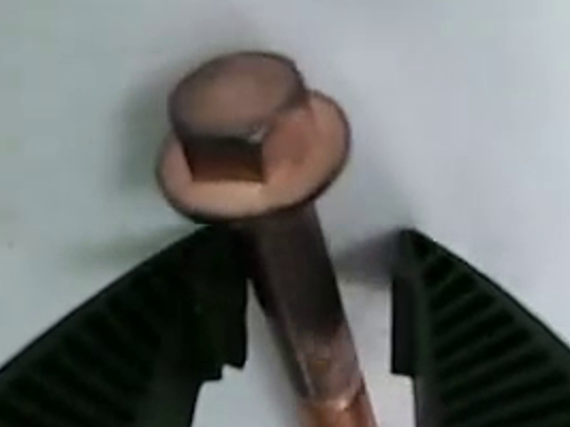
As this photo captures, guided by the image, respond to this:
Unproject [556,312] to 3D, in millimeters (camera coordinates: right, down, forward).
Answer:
(37, 13, 133)

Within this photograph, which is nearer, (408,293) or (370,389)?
(408,293)

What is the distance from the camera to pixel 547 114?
114 mm

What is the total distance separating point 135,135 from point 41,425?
3.6cm

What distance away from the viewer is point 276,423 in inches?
5.75

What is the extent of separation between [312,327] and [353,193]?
0.018 metres

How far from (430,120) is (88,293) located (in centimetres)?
5.1

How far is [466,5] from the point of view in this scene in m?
0.105

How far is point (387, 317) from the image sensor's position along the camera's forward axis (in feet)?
0.437

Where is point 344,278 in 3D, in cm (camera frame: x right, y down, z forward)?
(0.8, 0.9, 12.8)

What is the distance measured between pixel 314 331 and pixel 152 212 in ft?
0.084

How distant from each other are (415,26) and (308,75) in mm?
14

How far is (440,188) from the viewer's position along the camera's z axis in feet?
0.394

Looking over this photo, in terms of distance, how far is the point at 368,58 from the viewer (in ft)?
0.358

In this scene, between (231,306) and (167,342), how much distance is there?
0.014 metres

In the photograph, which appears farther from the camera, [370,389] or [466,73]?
[370,389]

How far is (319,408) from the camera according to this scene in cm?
13.4

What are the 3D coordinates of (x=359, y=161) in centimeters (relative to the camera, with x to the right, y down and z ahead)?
(0.9, -0.6, 11.8)

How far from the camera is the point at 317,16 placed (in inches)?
4.16

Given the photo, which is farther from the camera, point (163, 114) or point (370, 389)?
point (370, 389)

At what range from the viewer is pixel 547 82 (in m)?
0.111
